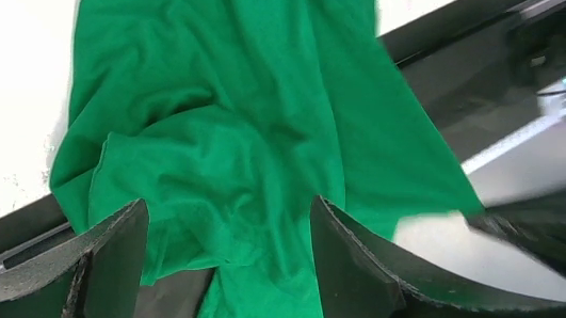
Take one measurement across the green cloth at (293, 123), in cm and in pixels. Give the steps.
Physical size ≈ 25.3 cm
Edge pixels: (69, 123), (431, 123)
Apparent size = 431 − 69 = 362 px
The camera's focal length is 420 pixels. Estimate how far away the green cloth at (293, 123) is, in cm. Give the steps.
Depth = focal length × physical size ÷ apparent size = 420 × 25.3 ÷ 362 = 29.4 cm
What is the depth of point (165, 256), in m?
0.30
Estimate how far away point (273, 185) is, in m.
0.30
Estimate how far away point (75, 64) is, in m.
0.26
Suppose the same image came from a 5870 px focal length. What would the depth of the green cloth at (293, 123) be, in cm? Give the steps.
Depth = focal length × physical size ÷ apparent size = 5870 × 25.3 ÷ 362 = 410.3 cm
